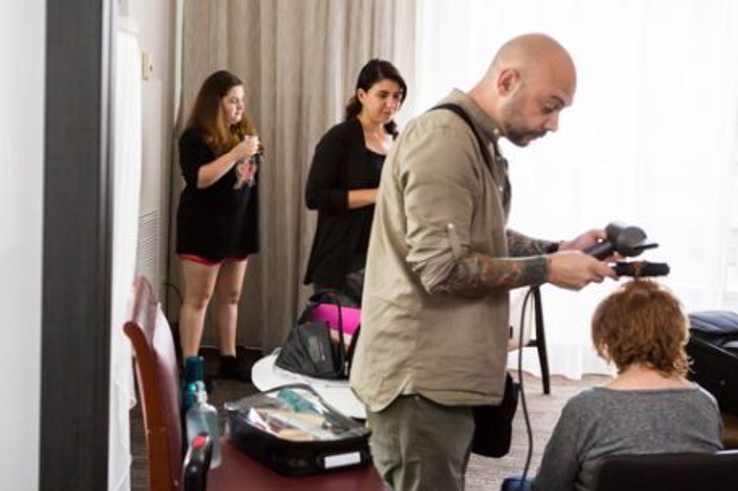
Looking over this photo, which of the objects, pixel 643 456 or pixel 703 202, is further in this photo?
pixel 703 202

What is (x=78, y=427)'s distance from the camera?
1268 millimetres

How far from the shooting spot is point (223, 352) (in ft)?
15.1

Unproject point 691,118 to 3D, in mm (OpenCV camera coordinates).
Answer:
(1394, -560, 4747)

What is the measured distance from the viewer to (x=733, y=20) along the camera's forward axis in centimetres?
466

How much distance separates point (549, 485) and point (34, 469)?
3.70 feet

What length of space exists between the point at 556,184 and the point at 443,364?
2.96m

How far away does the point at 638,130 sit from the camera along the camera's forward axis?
4751 millimetres

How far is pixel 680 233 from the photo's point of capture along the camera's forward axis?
481cm

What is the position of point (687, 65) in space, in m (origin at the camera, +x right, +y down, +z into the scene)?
(1.37, -0.79, 4.72)

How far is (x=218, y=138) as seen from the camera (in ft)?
13.8

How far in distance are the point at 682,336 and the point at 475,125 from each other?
58cm

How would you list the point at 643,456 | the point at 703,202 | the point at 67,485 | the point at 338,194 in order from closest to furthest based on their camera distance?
the point at 67,485 < the point at 643,456 < the point at 338,194 < the point at 703,202

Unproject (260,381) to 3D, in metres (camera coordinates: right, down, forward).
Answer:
(-0.28, 0.35, 2.65)

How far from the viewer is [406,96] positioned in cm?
431

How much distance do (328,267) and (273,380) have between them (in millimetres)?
1434

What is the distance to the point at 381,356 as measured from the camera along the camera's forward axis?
6.71 feet

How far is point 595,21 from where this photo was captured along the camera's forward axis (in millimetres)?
4719

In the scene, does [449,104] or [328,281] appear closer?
[449,104]

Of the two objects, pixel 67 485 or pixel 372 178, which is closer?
pixel 67 485

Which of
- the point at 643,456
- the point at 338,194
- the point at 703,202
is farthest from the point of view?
the point at 703,202

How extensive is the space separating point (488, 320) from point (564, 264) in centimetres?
18

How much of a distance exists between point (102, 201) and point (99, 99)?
12cm
